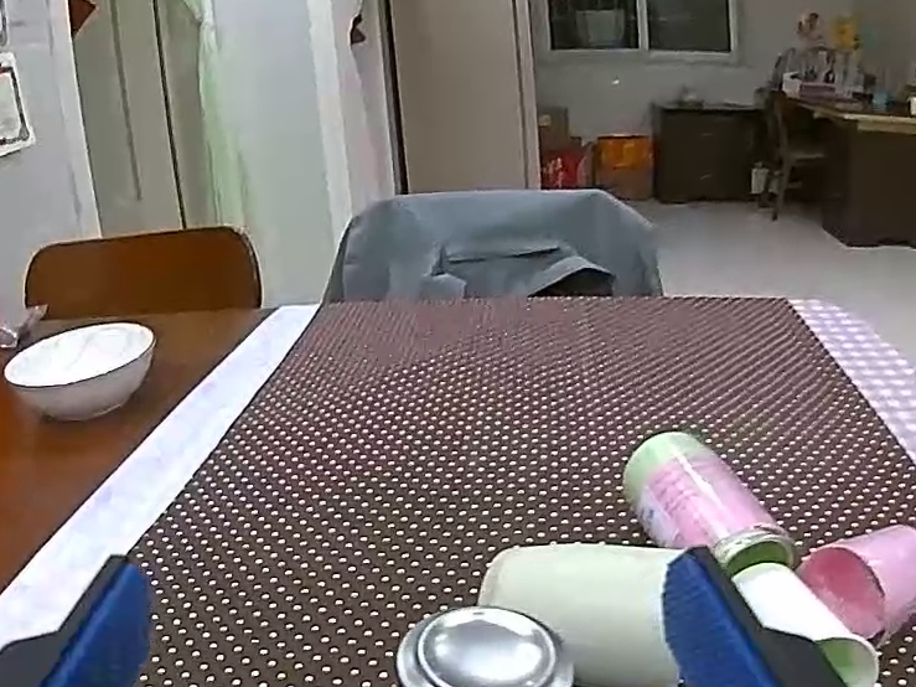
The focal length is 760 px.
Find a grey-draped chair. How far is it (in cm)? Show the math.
Position in the image: (498, 246)
Endpoints: (336, 250), (657, 241)
Size in pixels = √((657 - 336)² + (250 - 241)²) = 321 px
Real size ≈ 50.6 cm
Depth = focal length · real size / size in pixels = 760 · 50.6 / 321 = 119.8 cm
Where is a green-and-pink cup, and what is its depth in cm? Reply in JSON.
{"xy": [697, 494], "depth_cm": 42.0}
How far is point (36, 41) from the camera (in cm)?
140.8
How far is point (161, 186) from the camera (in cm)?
247.3
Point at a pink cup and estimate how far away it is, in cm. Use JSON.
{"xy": [876, 574], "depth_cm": 33.5}
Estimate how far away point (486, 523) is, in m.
0.52
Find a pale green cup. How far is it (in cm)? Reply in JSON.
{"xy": [585, 611], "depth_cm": 34.6}
